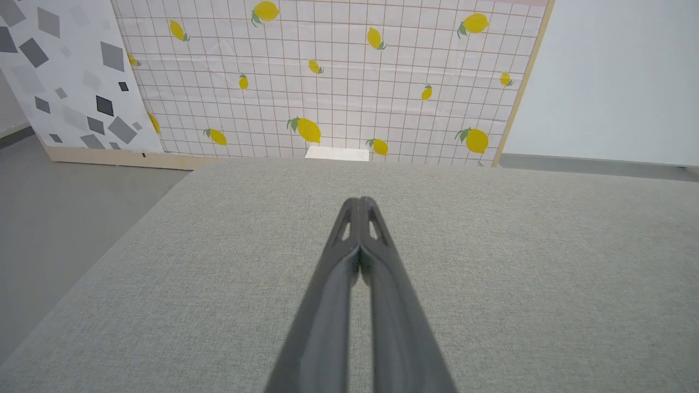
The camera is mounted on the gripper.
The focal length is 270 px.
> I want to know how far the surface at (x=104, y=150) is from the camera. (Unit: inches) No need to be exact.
About 42 inches
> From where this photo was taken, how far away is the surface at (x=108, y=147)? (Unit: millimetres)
About 1044 millimetres
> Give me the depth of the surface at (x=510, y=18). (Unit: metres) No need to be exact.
About 0.73 metres
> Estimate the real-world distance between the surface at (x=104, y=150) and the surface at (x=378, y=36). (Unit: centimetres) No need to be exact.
About 115 centimetres
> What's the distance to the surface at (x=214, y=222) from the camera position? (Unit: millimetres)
About 326 millimetres
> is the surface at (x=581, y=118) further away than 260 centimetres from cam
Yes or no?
No
